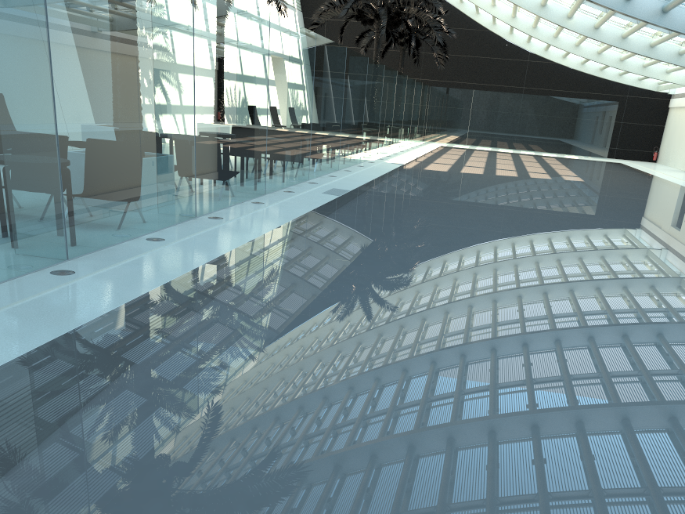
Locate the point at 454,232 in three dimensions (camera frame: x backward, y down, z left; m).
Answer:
(-9.81, -0.33, -1.57)

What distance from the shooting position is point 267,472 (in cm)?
291

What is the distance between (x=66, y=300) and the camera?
16.9 feet

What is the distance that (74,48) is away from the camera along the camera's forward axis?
246 inches

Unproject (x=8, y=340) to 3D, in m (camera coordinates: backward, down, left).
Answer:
(-4.27, 0.52, 2.08)

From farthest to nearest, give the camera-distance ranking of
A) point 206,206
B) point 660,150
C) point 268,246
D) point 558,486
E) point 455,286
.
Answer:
point 660,150 > point 206,206 > point 268,246 > point 455,286 > point 558,486

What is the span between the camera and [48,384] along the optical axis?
368cm

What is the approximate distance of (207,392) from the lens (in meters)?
3.73

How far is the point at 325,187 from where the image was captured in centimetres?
1366

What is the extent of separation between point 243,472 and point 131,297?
2878mm

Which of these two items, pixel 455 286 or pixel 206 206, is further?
pixel 206 206

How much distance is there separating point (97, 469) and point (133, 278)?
10.8 ft

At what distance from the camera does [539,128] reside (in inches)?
1423

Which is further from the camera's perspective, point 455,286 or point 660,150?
point 660,150

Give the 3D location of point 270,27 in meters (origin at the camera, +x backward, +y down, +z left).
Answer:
(-11.25, -3.37, 1.08)

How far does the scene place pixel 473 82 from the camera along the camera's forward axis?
37.7 metres

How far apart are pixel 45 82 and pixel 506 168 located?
19.6 m

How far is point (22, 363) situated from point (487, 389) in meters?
2.75

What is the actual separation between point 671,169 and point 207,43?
27.3 metres

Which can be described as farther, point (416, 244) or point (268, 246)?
point (416, 244)

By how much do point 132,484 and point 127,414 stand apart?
0.69m

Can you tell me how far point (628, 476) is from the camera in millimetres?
3094

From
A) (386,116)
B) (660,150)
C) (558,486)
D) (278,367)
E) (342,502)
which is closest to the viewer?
(342,502)
